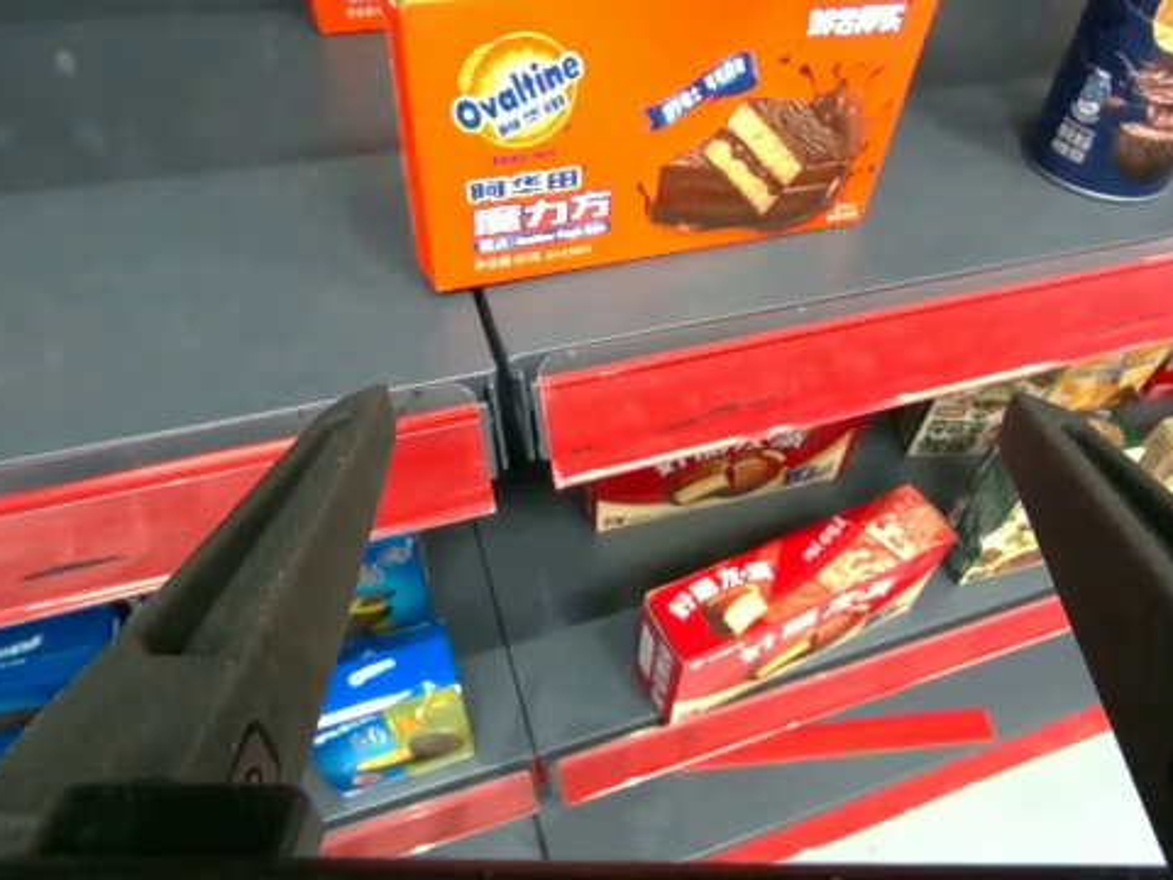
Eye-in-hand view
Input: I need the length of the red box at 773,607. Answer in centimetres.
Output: 24.8
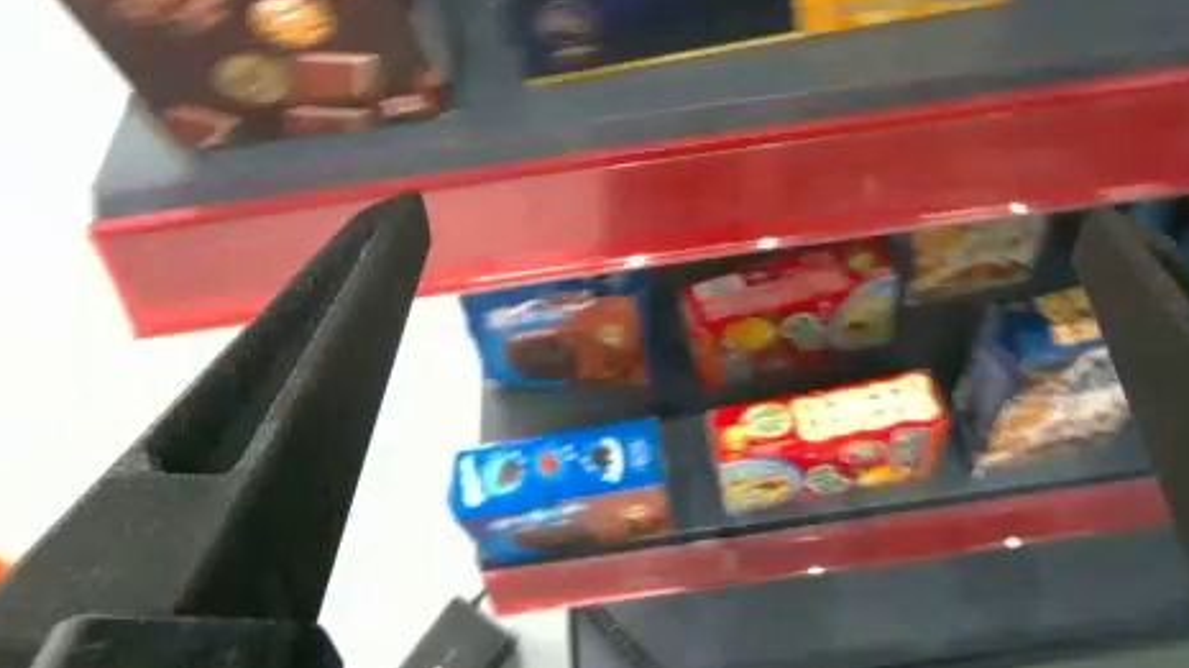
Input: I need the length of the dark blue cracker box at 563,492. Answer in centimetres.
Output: 12.7
